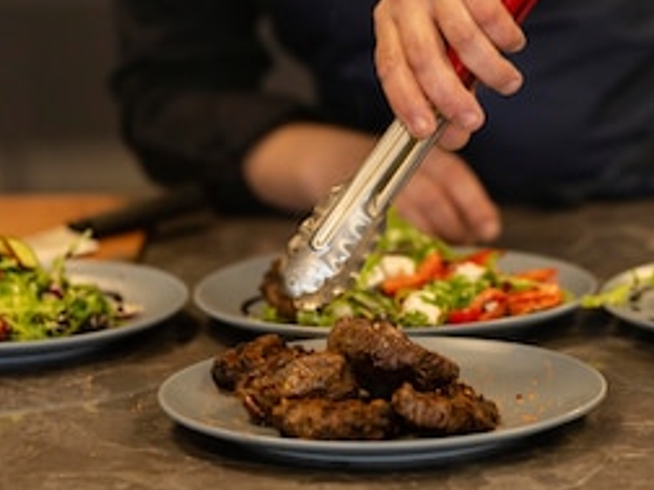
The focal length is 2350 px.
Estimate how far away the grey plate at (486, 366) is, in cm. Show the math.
Edge pixels: (166, 416), (600, 371)
Physical span across the line of sight ≈ 29.0 cm
Span in the image = √((600 − 166)² + (416 − 371)²) = 436 px
Depth = focal length × physical span / span in the image = 2350 × 29.0 / 436 = 156.3 cm
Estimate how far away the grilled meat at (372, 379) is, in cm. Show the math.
Edge pixels: (211, 381), (460, 370)
Physical span across the line of sight ≈ 15.9 cm
Span in the image = √((460 − 211)² + (381 − 370)²) = 249 px
Depth = focal length × physical span / span in the image = 2350 × 15.9 / 249 = 150.1 cm
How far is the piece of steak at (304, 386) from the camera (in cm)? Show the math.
Edge pixels: (241, 400), (348, 367)
Physical span across the line of sight ≈ 7.2 cm
Span in the image = √((348 − 241)² + (400 − 367)²) = 112 px
Depth = focal length × physical span / span in the image = 2350 × 7.2 / 112 = 151.1 cm
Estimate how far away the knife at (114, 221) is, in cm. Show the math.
Edge pixels: (35, 254), (200, 192)
Physical span across the line of sight ≈ 17.1 cm
Span in the image = √((200 − 35)² + (254 − 192)²) = 176 px
Depth = focal length × physical span / span in the image = 2350 × 17.1 / 176 = 228.3 cm
